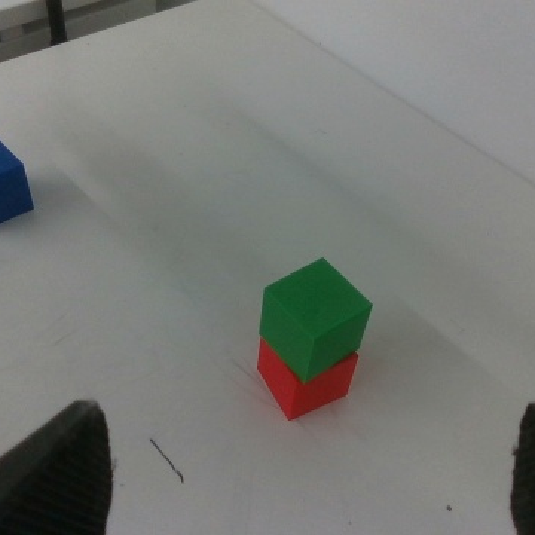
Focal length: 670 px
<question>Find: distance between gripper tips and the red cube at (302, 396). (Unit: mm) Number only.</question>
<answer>346</answer>
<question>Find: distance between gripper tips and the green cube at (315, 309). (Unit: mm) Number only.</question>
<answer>300</answer>
